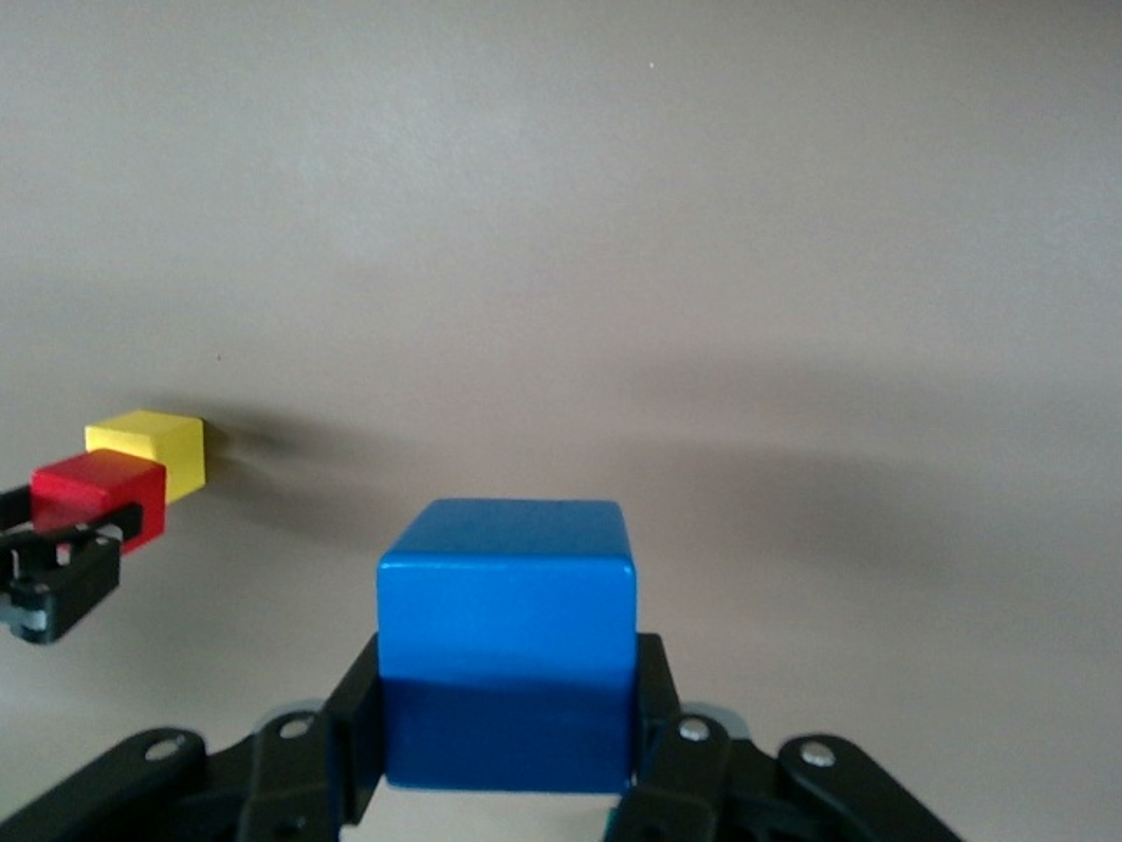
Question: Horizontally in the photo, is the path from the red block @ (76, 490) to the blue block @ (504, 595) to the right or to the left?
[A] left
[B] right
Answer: B

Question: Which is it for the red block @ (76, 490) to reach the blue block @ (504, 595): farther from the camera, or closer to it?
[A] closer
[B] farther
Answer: A

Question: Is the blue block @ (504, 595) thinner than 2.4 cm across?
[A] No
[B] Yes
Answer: A

